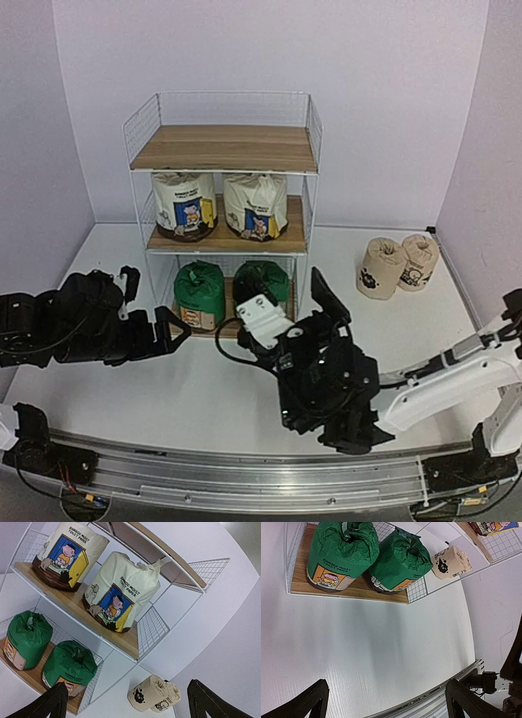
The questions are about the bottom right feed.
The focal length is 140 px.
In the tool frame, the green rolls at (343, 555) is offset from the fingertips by 0.06 meters to the left, 0.09 meters up and 0.12 meters forward.
